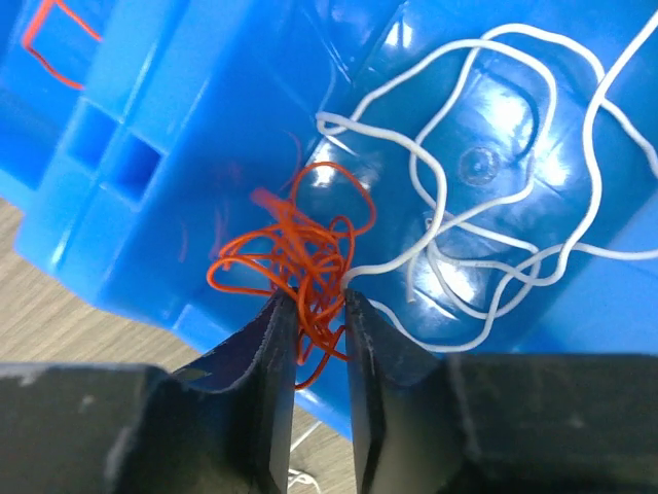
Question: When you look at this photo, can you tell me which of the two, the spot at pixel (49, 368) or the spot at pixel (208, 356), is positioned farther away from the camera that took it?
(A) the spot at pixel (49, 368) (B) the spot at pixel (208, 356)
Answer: (B)

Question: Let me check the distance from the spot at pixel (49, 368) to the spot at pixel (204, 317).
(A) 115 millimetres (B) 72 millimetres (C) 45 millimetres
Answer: (A)

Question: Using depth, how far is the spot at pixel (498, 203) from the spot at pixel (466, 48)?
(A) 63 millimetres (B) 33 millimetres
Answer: (A)

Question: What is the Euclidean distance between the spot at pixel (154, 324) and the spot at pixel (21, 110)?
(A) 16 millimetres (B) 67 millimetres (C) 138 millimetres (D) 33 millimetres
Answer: (C)

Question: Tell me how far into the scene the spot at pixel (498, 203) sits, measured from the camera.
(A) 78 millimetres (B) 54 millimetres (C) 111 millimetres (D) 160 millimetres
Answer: (D)

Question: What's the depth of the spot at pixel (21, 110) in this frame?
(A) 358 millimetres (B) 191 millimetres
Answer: (B)

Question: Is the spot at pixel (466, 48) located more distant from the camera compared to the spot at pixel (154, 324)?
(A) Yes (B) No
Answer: (A)

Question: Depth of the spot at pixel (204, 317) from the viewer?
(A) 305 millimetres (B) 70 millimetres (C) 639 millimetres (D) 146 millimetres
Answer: (D)

